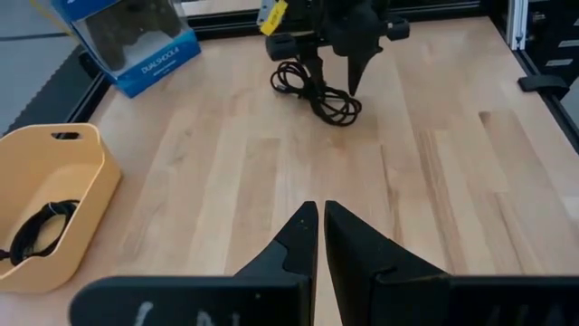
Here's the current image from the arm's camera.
Q: Could you estimate how far point (289, 114) is from the camera?
A: 456 mm.
Q: what depth is point (376, 141) at
A: 405 mm.
Q: For this image, determine the depth of point (429, 54).
A: 501 mm.
Q: In this picture, how far from the camera is point (200, 167)?
A: 415 mm.
